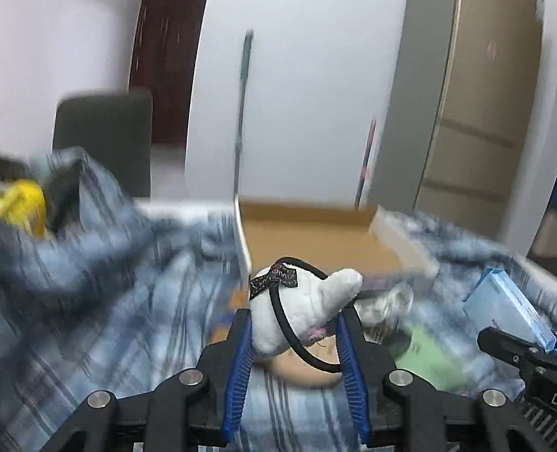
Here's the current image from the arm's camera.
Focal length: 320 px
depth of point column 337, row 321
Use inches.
4.4 in
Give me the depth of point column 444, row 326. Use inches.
12.7 in
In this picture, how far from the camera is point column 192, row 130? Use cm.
140.5 cm
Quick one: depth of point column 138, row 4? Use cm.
300.3 cm
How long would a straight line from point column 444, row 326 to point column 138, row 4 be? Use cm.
447.1 cm
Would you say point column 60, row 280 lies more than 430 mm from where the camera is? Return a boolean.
False
